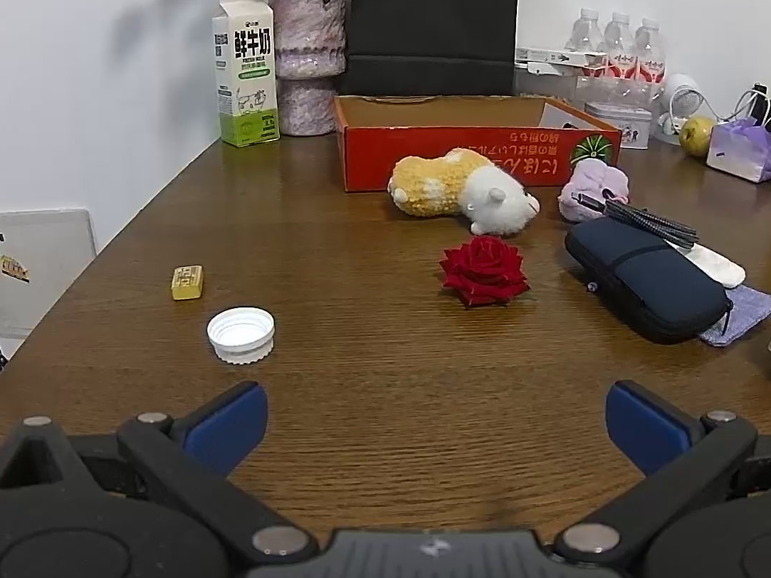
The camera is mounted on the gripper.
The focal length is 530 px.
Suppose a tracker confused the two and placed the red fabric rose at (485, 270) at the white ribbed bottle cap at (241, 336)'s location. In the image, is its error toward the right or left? left
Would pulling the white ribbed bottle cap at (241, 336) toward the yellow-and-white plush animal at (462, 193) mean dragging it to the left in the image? no
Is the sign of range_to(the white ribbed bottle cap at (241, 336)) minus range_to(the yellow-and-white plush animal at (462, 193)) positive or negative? negative
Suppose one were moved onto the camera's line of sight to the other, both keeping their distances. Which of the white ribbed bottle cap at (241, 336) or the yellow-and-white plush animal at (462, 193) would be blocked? the yellow-and-white plush animal
